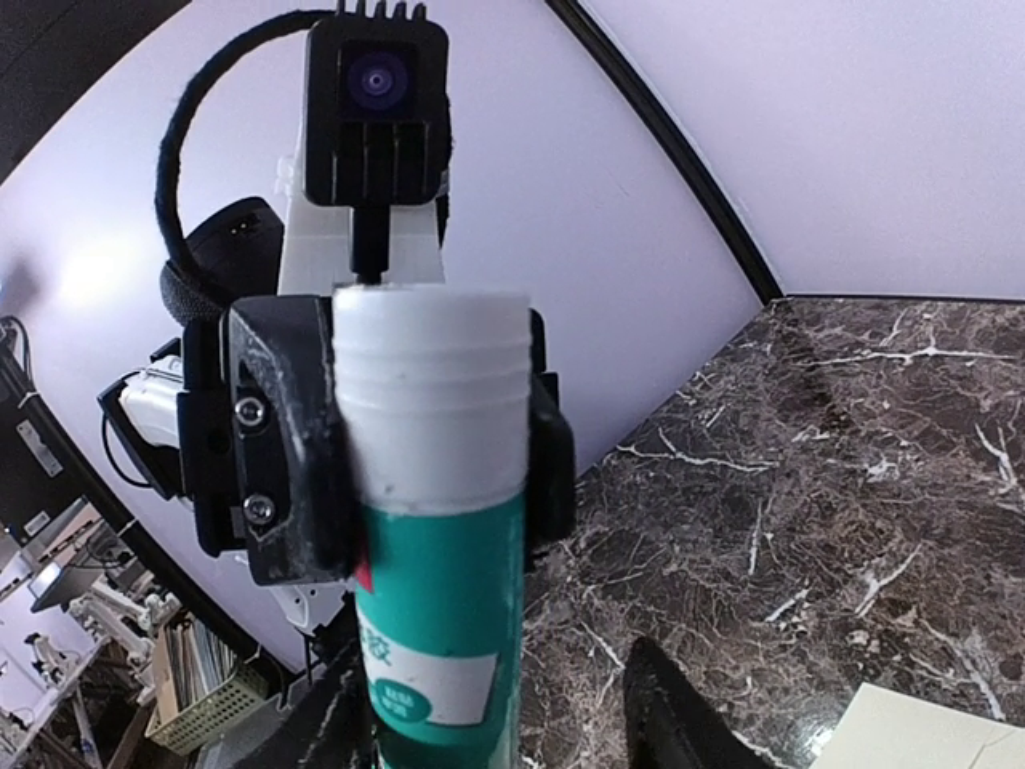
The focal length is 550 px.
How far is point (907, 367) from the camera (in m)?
0.44
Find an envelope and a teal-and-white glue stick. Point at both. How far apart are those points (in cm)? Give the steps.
Envelope: pixel (888, 729), depth ≈ 21.5 cm
Teal-and-white glue stick: pixel (433, 359), depth ≈ 5.6 cm
Offset across the image ≈ 30.3 cm
Depth offset = 21.5 - 5.6 = 15.9 cm
Distance = √(offset across the image² + depth offset²) = √(30.3² + 15.9²) = 34.2 cm
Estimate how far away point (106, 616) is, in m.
1.05
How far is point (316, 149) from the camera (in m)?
0.12
